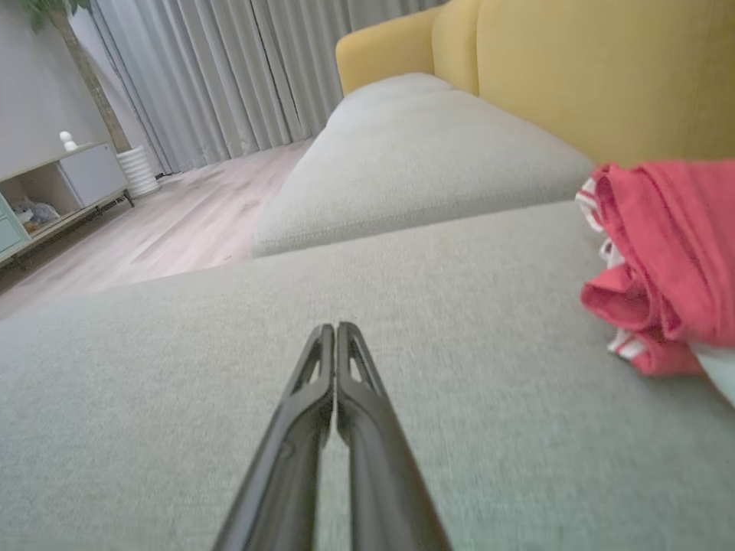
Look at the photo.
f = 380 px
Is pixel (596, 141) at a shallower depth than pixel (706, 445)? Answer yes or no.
no
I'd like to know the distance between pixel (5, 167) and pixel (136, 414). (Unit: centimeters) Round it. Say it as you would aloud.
two hundred ninety-two centimetres
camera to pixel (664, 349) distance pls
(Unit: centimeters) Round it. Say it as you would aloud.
seventeen centimetres
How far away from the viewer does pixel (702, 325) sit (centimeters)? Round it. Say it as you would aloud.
fifteen centimetres
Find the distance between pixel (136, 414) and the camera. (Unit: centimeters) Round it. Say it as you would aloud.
twenty-two centimetres
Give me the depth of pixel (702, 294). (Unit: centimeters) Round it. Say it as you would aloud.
sixteen centimetres
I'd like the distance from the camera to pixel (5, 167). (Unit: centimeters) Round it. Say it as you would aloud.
two hundred twelve centimetres
